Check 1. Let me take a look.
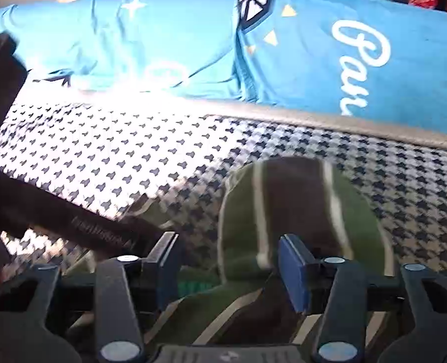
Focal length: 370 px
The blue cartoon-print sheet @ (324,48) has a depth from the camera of 18.4 inches.
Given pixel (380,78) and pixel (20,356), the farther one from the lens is pixel (380,78).
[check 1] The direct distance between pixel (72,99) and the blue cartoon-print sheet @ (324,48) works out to 16.3 inches.
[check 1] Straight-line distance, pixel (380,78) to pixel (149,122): 12.9 inches.
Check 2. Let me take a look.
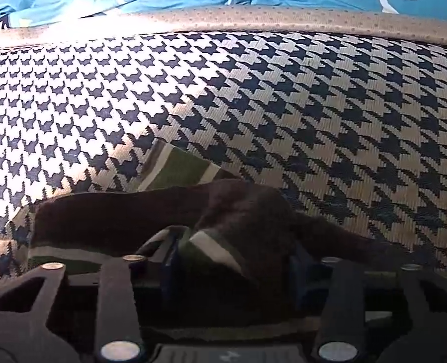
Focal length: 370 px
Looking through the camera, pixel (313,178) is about 7.5 inches away.
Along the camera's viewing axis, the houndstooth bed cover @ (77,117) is 10.5 inches out.
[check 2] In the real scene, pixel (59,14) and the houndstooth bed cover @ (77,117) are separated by 8.4 inches, point to point.
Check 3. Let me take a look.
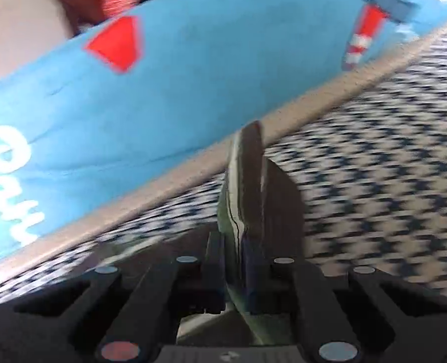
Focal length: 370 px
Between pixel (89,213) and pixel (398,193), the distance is 11.0 inches.
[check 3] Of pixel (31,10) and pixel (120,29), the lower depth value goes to pixel (120,29).
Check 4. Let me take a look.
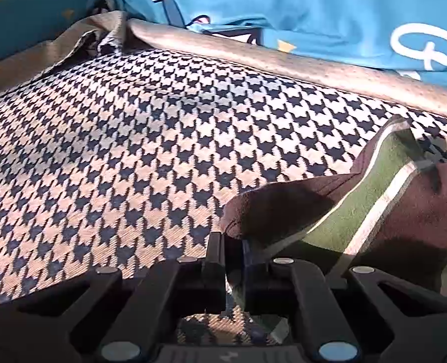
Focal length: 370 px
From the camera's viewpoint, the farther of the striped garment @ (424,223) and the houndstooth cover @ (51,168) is the houndstooth cover.
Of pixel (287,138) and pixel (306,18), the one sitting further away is pixel (306,18).
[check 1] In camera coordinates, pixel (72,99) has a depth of 22.9 inches.
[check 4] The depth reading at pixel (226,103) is 13.5 inches.
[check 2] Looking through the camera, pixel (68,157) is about 9.4 inches away.
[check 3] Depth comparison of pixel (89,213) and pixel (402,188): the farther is pixel (89,213).
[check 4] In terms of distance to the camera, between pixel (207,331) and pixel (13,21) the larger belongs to pixel (13,21).
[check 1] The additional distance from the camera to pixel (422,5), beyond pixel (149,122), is 18.5 inches.
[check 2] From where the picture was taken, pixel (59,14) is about 15.2 inches away.
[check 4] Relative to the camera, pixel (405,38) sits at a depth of 11.4 inches.
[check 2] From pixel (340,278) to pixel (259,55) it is 8.9 inches.
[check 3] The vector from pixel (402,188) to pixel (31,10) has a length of 57.2 inches.
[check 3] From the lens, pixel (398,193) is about 9.2 inches away.
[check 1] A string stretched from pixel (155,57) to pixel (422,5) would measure 37.4 inches.
